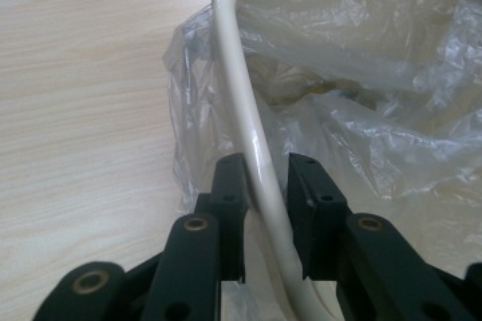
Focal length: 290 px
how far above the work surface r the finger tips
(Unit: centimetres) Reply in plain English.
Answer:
I'd estimate 13.9 cm.
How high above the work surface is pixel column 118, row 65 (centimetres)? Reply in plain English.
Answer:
It's 0.0 cm up.
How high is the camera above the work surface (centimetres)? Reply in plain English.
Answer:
It's 24.6 cm up.
